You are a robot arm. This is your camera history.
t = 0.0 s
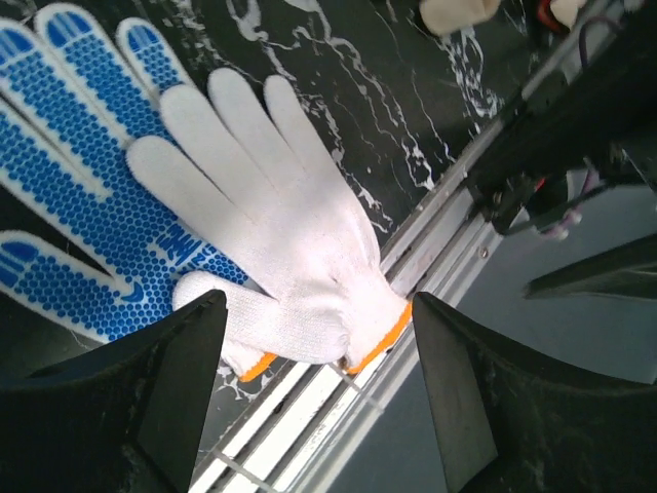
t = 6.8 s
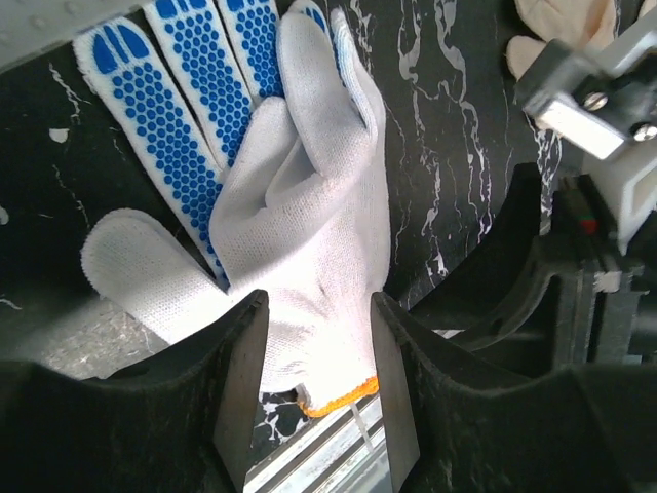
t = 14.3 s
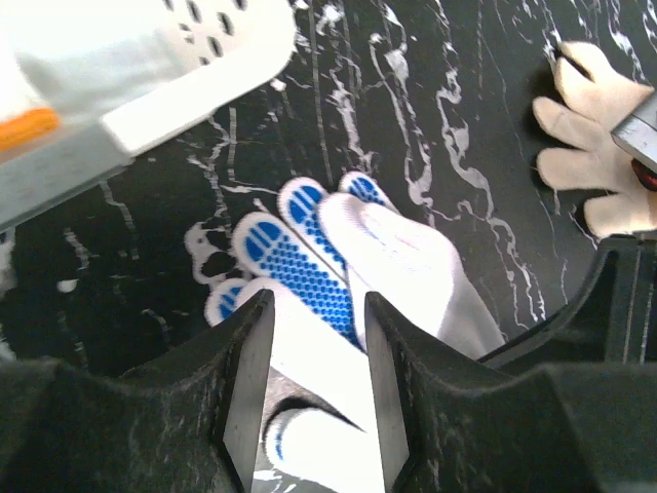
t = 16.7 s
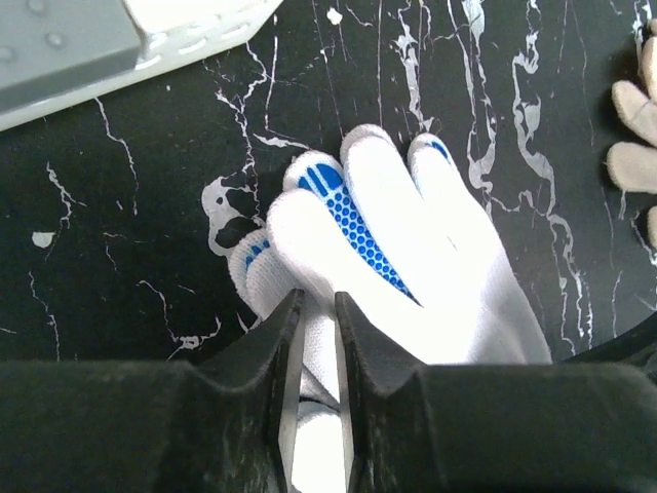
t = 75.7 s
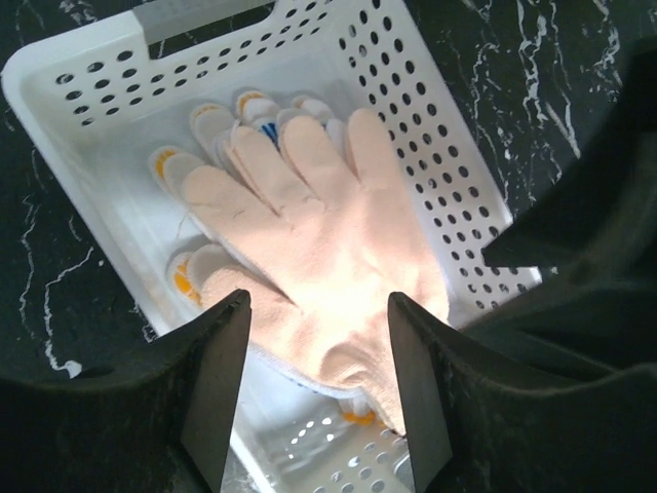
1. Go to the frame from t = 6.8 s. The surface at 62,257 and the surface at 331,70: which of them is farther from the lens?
the surface at 331,70
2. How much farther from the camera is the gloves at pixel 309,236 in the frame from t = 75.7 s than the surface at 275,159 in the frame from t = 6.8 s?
1.8in
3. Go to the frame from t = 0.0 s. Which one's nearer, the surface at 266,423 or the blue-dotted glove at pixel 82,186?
the blue-dotted glove at pixel 82,186
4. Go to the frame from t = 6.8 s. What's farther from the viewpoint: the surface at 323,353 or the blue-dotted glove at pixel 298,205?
the surface at 323,353
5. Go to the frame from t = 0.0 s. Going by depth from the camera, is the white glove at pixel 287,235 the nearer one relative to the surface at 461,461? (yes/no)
no
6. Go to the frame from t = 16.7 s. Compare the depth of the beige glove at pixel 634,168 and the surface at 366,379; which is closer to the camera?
the surface at 366,379
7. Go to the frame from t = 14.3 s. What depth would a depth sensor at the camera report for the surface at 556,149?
11.5in
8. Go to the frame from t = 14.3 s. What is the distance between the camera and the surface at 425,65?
9.8in
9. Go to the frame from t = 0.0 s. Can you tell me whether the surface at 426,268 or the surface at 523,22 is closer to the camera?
the surface at 426,268
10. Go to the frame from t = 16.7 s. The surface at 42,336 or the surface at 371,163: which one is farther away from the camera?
the surface at 371,163
